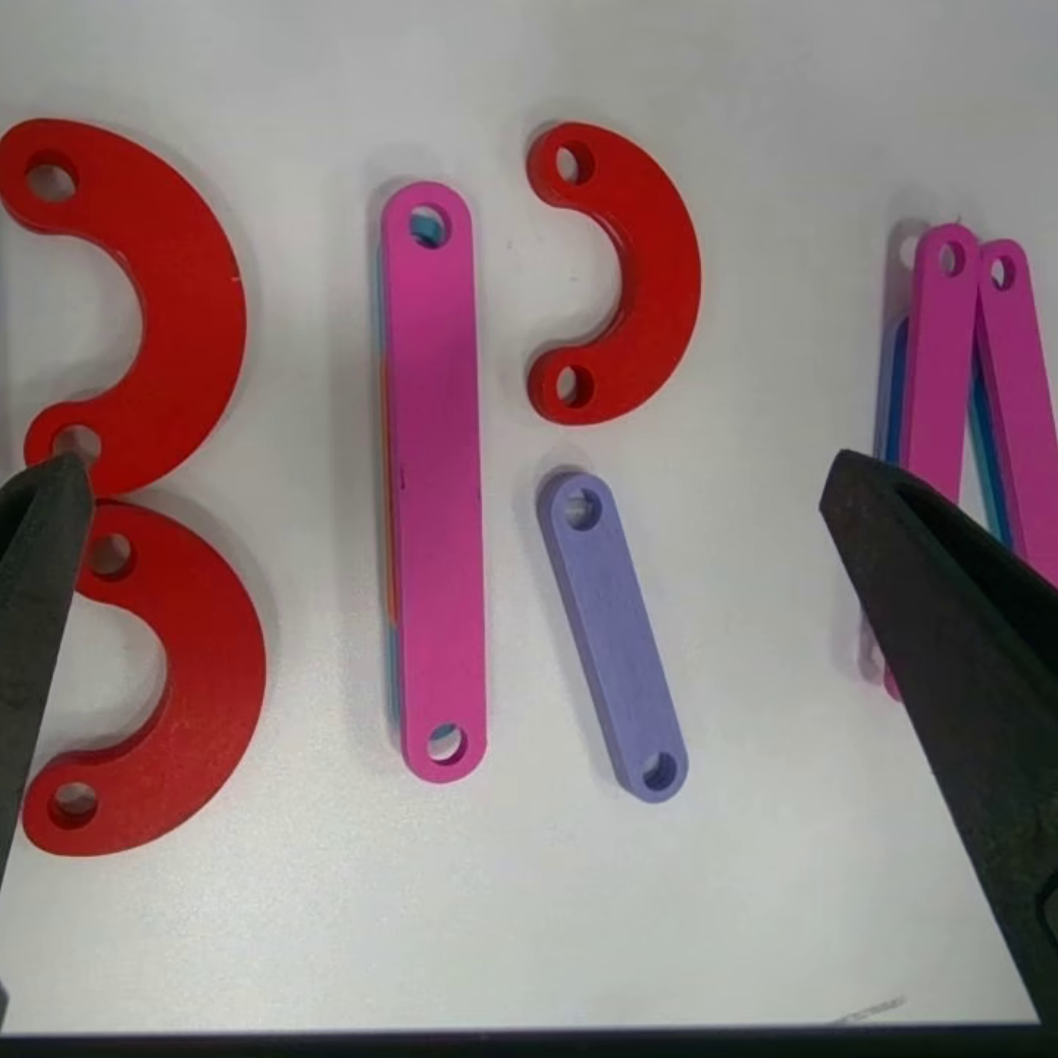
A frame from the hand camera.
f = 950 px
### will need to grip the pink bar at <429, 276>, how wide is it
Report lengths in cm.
Somewhere near 2.1 centimetres.

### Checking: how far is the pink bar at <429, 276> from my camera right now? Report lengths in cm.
I'd estimate 20.4 centimetres.

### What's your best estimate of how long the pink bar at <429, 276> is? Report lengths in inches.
It's about 5.2 inches long.

